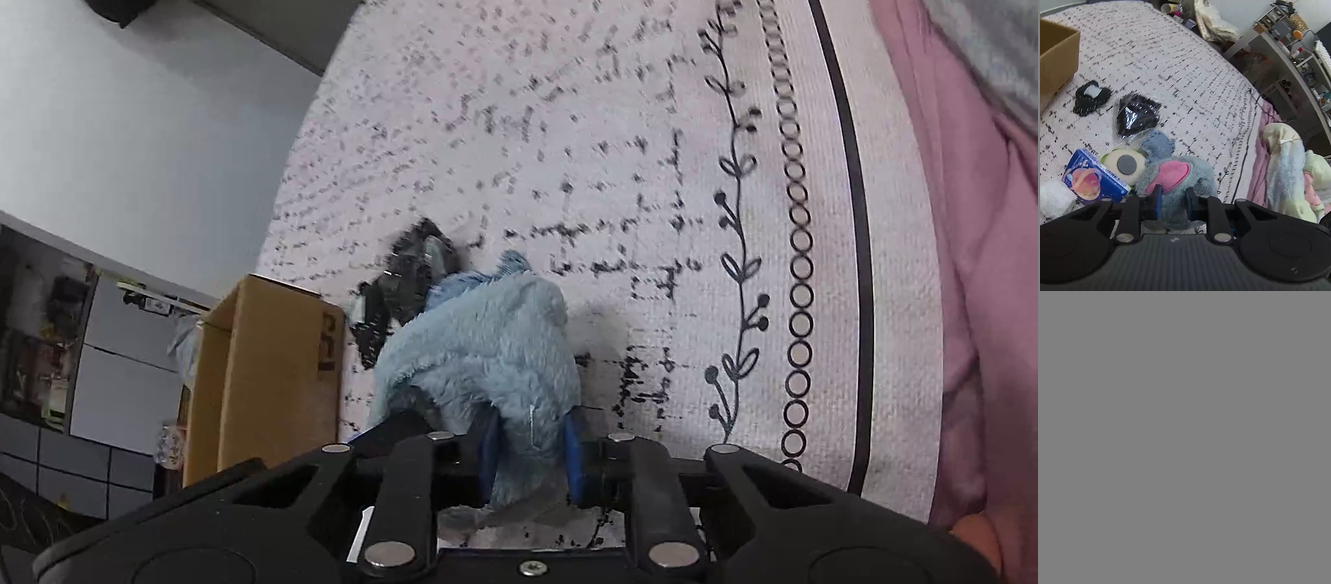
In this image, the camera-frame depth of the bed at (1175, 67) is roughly 37.6 centimeters.
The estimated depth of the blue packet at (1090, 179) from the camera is 14.7 centimeters.
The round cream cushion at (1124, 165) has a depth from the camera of 18.3 centimeters.
